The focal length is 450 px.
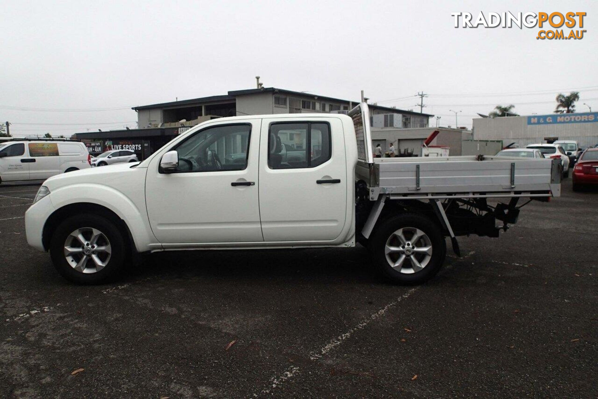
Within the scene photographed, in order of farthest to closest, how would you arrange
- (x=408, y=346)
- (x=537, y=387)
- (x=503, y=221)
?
(x=503, y=221), (x=408, y=346), (x=537, y=387)

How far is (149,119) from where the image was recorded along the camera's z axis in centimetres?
5428

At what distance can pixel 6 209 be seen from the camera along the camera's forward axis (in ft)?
38.8

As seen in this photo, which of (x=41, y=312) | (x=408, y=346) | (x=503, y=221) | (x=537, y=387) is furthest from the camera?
(x=503, y=221)

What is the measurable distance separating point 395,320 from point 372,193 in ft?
4.65

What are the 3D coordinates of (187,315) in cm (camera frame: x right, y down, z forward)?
(-107, 112, 437)

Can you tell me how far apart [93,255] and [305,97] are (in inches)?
1639

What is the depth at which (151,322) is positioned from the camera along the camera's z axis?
4.23 m

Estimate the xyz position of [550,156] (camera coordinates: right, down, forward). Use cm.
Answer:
(1060, -180, 1911)

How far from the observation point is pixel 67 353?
142 inches

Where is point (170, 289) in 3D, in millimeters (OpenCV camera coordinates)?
(-1460, 1027, 5145)

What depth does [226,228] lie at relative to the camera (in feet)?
16.8

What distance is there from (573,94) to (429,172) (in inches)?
2583

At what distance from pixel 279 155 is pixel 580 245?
5.22 m

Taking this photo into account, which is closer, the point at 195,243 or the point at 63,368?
the point at 63,368

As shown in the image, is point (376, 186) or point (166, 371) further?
point (376, 186)

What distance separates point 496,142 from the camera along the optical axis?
34438mm

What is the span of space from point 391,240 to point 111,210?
3212 millimetres

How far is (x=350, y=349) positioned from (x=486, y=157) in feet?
15.0

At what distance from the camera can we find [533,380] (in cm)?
316

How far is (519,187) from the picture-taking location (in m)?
4.96

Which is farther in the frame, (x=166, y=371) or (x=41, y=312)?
(x=41, y=312)

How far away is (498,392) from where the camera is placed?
9.90 feet
